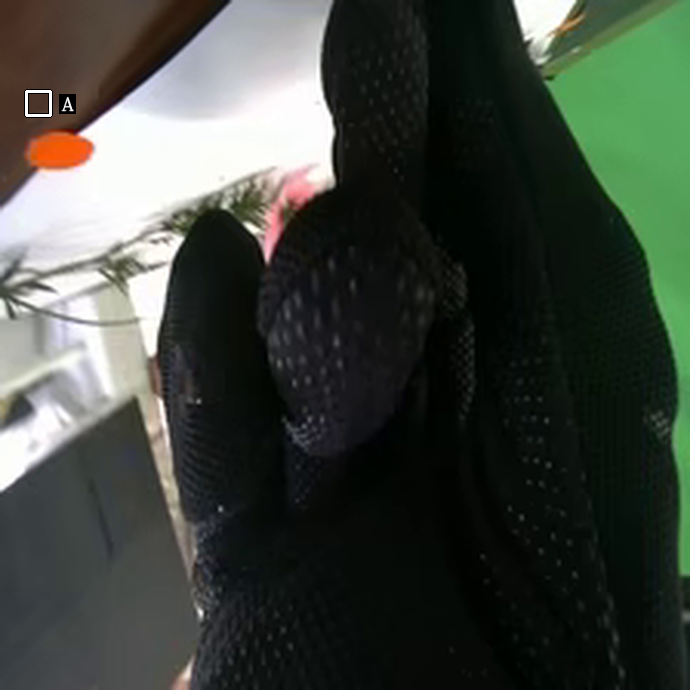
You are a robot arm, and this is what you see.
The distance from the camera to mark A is 0.077 metres.
